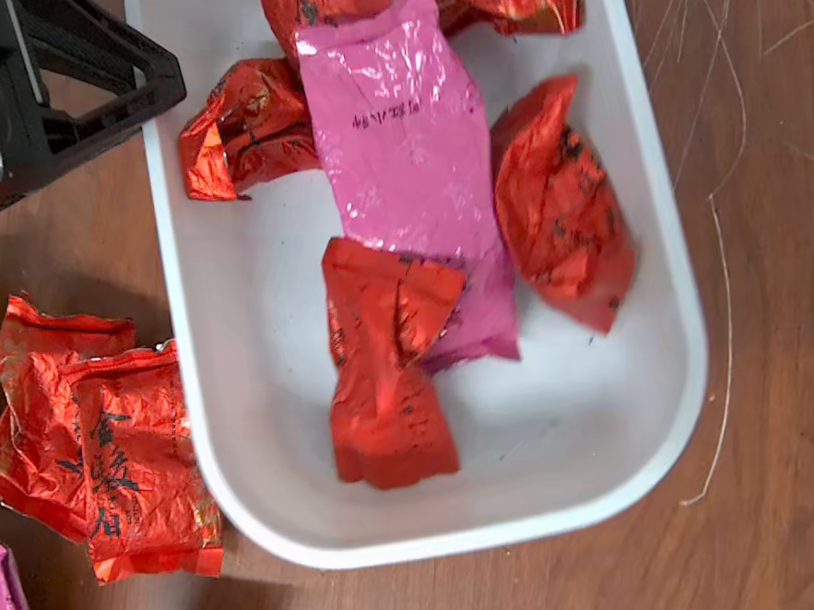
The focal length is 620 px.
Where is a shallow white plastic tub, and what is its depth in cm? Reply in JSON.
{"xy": [571, 426], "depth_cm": 24.5}
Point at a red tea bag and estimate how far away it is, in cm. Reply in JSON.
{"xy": [565, 229], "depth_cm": 21.9}
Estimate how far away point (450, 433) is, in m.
0.238
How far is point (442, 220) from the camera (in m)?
0.227
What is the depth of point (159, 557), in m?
0.257
